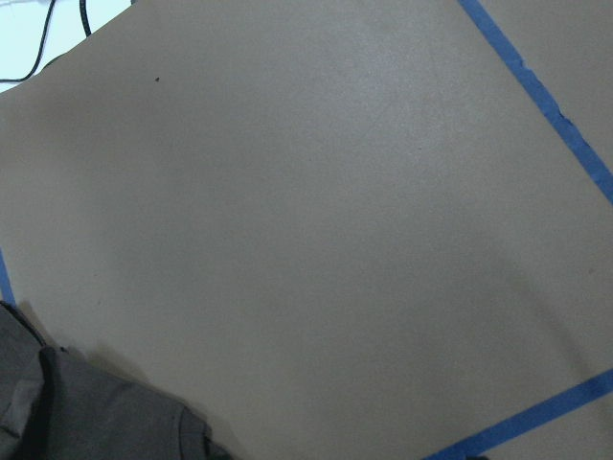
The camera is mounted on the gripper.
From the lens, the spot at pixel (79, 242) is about 0.339 m away.
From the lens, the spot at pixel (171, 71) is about 0.347 m away.
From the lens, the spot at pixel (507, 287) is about 0.251 m away.
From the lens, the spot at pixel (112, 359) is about 0.312 m away.
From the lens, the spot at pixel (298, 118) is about 0.308 m away.
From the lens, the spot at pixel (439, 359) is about 0.253 m away.
